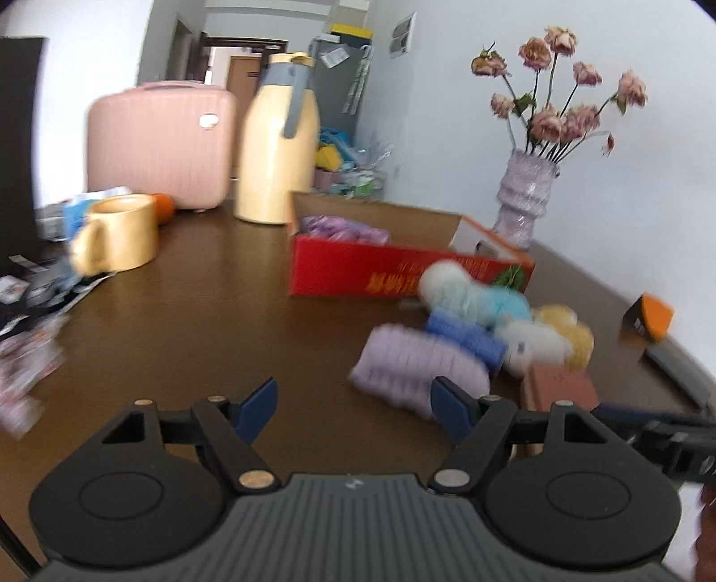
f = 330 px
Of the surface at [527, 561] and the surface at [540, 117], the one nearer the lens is the surface at [527, 561].
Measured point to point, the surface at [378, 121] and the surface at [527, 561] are 2744 millimeters apart.
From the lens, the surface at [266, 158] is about 519 millimeters away.
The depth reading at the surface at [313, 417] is 228 millimeters.
